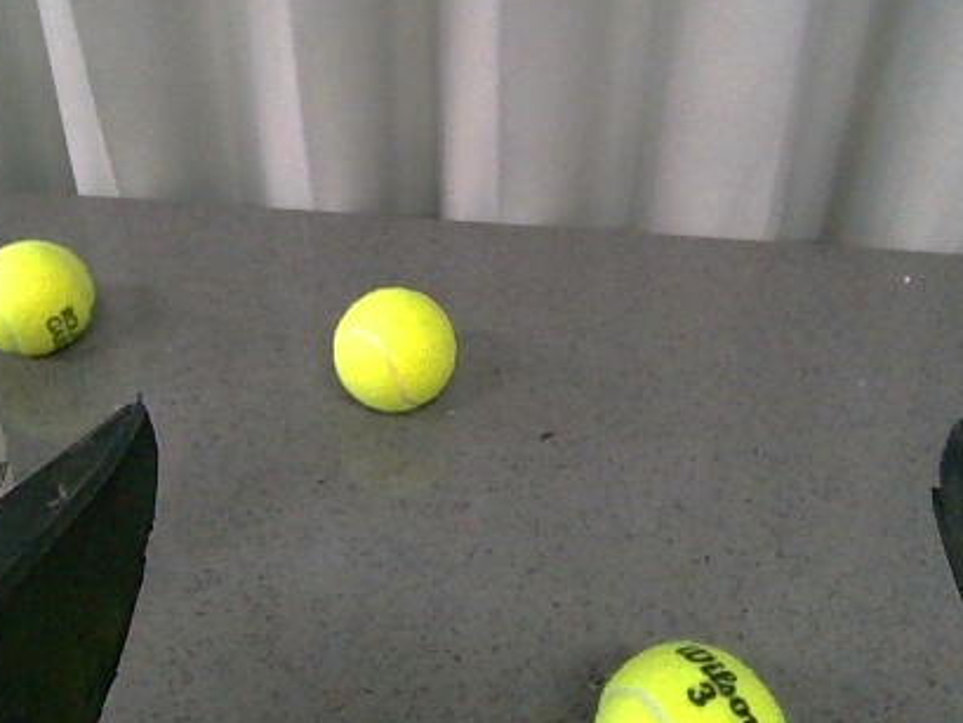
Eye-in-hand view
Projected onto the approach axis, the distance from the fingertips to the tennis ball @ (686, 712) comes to 109 mm.
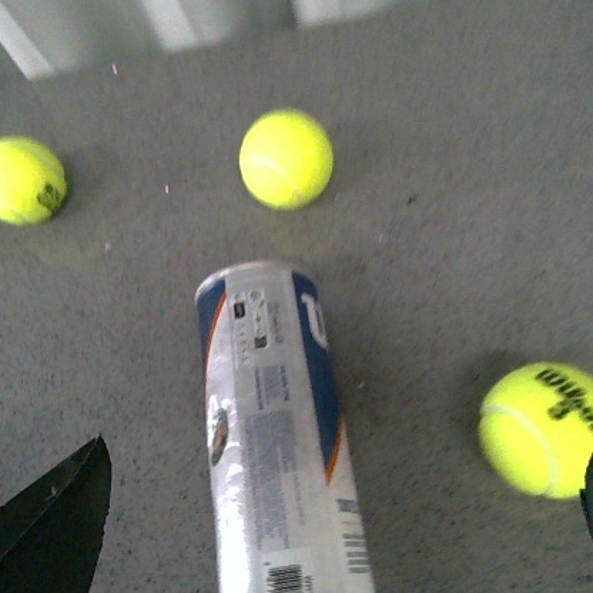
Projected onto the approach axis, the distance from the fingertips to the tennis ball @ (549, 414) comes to 133 mm.
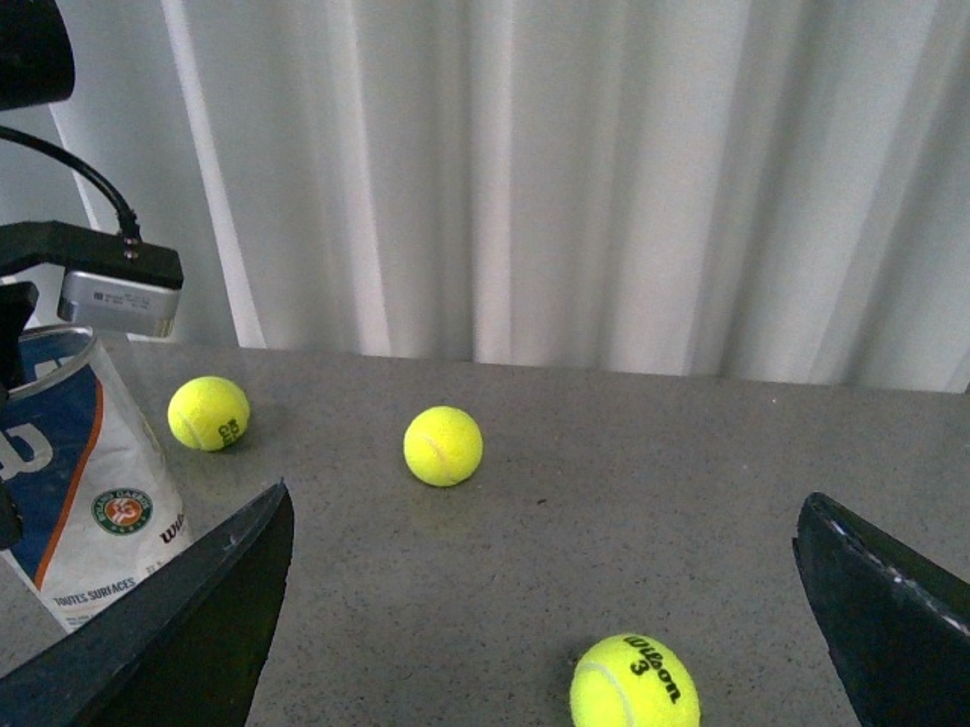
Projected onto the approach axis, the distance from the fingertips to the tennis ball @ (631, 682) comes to 108 mm.
